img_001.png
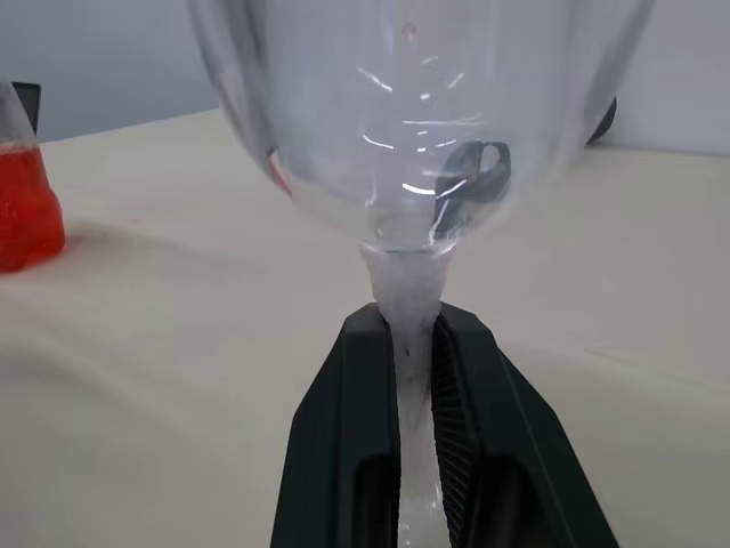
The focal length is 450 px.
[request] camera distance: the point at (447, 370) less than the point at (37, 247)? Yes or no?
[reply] Yes.
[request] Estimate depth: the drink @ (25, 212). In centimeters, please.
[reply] 29.0
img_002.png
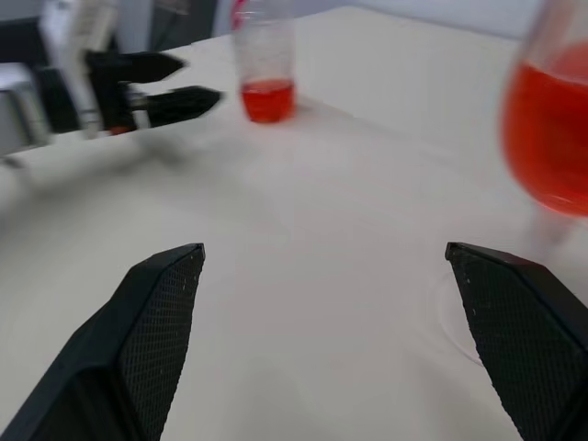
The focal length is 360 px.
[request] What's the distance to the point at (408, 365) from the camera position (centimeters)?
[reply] 18.8
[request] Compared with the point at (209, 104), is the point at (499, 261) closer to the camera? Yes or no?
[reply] Yes.
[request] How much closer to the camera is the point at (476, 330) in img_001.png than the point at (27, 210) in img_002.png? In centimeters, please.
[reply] 23.3
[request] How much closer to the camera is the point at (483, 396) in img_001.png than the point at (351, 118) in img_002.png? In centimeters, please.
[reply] 34.8
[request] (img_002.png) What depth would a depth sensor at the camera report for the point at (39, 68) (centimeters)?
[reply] 27.8
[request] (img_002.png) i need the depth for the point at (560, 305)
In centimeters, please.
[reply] 6.4
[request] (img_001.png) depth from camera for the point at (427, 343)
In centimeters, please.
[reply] 8.6
